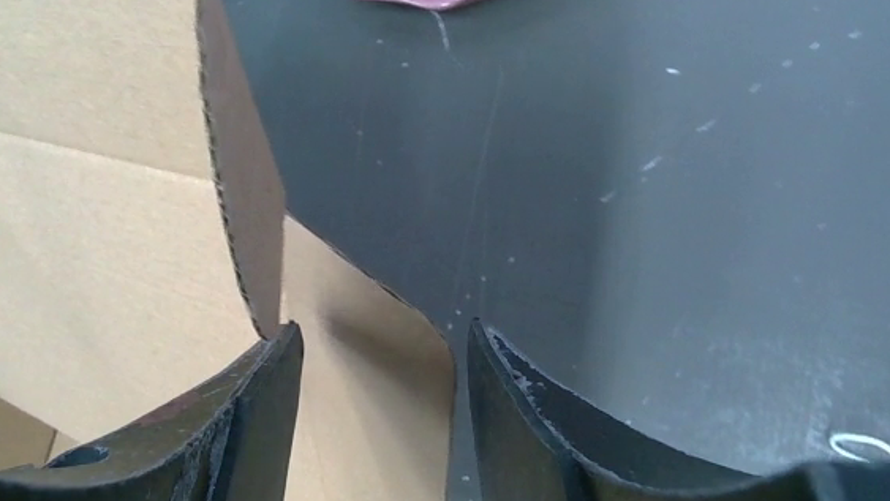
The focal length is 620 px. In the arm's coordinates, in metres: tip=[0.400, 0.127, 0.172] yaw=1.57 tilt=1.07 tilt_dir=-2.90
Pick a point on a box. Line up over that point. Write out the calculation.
Box: pixel (81, 278)
Going straight down, the gripper lands at: (395, 337)
Error right in the picture ≈ -0.121 m
Error up in the picture ≈ 0.021 m
Picture right, in the arm's axes = (cos(yaw), sin(yaw)) = (cos(1.57), sin(1.57)) = (0.001, 1.000)
Picture up, in the arm's axes = (-sin(yaw), cos(yaw)) = (-1.000, 0.001)
Move = error right × picture right + error up × picture up = -0.121 × (0.001, 1.000) + 0.021 × (-1.000, 0.001) = (-0.021, -0.121) m
New position = tip + move = (0.400, 0.127) + (-0.021, -0.121) = (0.379, 0.006) m
Distance to move = √((-0.021)² + (-0.121)²) = 0.123 m
Lined up already (within 0.02 m)? 0.123 ≥ 0.02, so no
